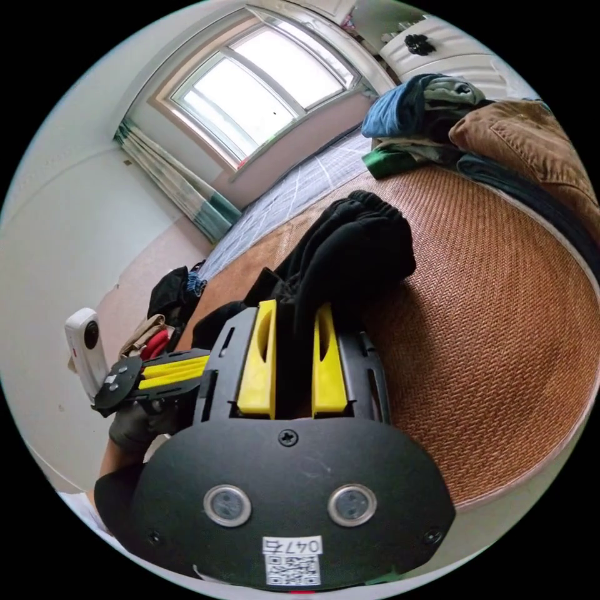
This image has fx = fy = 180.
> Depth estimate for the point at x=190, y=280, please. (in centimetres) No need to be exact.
73 cm
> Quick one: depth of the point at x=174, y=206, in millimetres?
1627 mm
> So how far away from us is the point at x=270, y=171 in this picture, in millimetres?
1598 mm
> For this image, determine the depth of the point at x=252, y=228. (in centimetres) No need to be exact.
92 cm
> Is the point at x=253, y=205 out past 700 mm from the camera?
Yep
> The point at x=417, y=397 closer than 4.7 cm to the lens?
Nope
